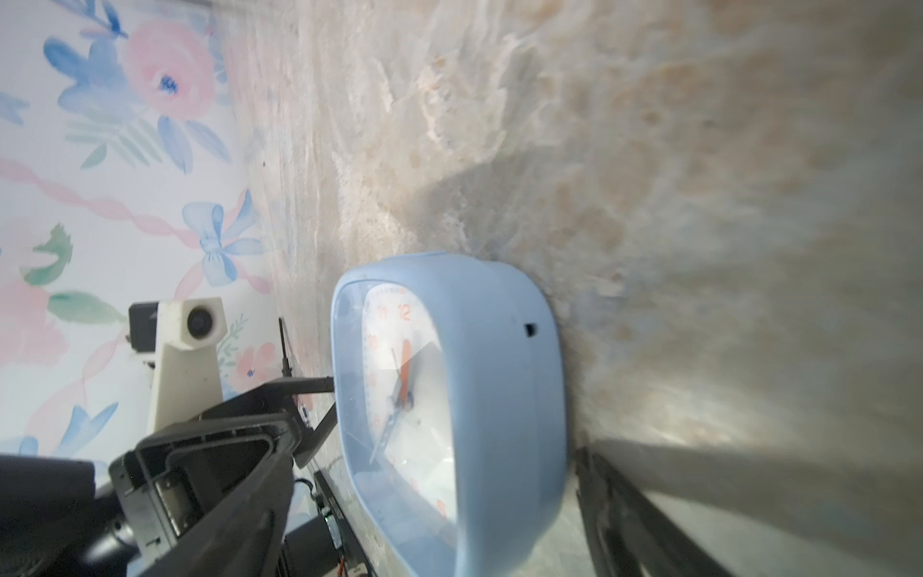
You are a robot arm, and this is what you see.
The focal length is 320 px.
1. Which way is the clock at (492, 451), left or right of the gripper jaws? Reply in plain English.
Relative to my fingers, the clock is on my right.
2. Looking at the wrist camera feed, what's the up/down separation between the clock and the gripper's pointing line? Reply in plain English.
The vertical component of the clock's offset from the gripper axis, in the wrist image, is 1.6 centimetres up.
